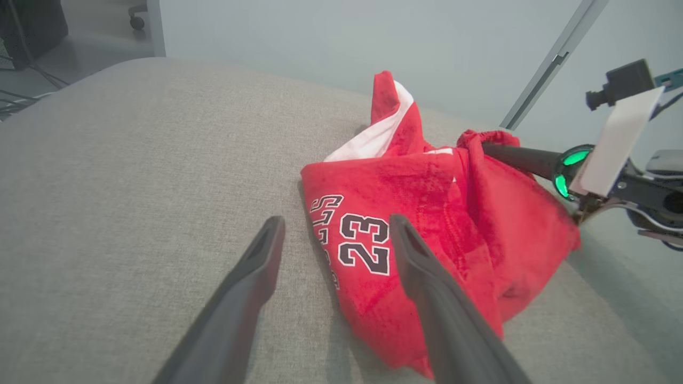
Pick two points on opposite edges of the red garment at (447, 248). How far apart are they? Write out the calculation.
True size ≈ 16.2 cm
Endpoints: (334, 152), (521, 310)
Apparent size = sqrt((521 - 334)^2 + (310 - 152)^2) = 245 px
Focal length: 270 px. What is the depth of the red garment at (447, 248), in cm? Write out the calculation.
Distance from the camera = focal length * true size / apparent size = 270 * 16.2 / 245 = 17.9 cm
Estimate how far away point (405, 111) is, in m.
0.22
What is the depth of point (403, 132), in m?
0.22
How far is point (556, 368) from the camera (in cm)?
16.2
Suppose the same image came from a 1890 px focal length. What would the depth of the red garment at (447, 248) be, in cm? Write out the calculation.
Distance from the camera = focal length * true size / apparent size = 1890 * 16.2 / 245 = 125.0 cm
